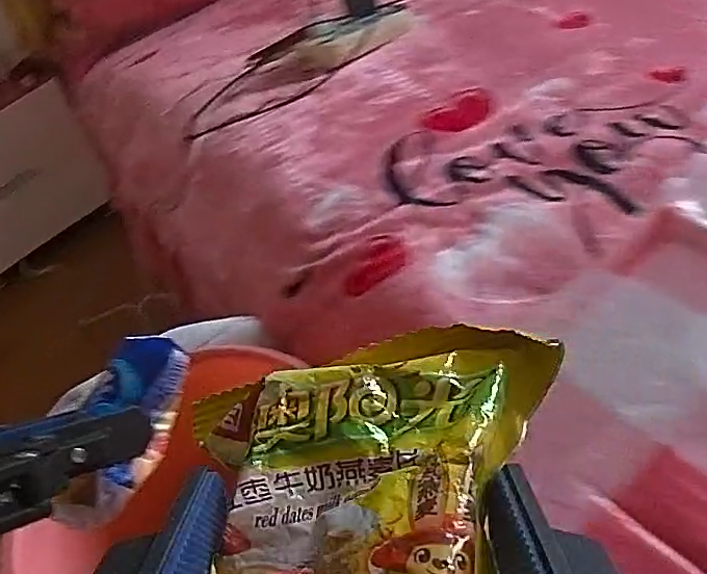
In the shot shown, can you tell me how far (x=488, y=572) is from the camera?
9.5cm

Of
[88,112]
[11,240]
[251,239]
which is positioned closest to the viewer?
[251,239]

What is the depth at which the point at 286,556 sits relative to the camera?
0.331ft

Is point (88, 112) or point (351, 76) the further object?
point (88, 112)

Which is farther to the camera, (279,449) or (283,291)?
(283,291)

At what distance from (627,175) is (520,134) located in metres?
0.118

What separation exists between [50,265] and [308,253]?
4.446 feet

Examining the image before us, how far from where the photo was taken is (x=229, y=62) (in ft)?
3.175

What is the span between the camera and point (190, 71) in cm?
99.2

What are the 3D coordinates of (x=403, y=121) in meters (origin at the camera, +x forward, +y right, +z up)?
(0.621, 0.049, 0.165)

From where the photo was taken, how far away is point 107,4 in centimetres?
129.7

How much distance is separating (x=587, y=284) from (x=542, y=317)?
25 mm

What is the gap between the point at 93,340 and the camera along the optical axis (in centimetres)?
127.7

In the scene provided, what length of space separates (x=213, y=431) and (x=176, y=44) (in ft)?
4.090

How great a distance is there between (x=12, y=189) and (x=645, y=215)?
162.9cm

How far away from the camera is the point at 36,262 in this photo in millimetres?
1643

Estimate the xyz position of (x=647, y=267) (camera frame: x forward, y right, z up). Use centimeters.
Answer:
(24.0, 11.8, 0.9)

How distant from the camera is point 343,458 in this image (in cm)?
11.3

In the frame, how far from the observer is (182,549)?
8.9 cm

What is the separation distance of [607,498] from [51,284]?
1591mm

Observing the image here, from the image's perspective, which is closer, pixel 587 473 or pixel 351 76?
pixel 587 473

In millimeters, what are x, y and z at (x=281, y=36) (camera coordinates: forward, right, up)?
(1015, -121, 420)

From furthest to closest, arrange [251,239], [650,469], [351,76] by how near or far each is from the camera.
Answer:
[351,76] > [251,239] > [650,469]
